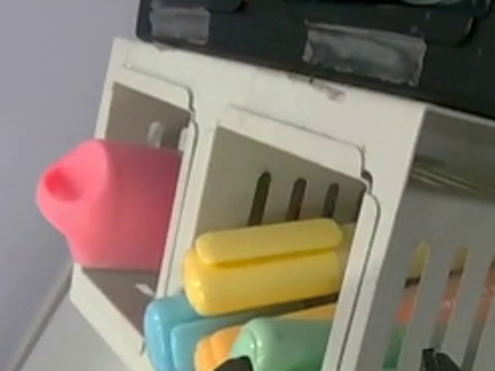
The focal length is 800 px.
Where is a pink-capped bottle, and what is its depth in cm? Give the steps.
Location: (105, 193)
Opposite edges: (95, 268), (114, 141)
Size in the image = √((114 − 95)² + (268 − 141)²) = 128 px
True size ≈ 4.1 cm
Distance = focal length × true size ÷ size in the image = 800 × 4.1 ÷ 128 = 25.6 cm
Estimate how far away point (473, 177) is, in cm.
18.1
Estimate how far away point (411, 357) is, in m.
0.189
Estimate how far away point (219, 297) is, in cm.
21.4
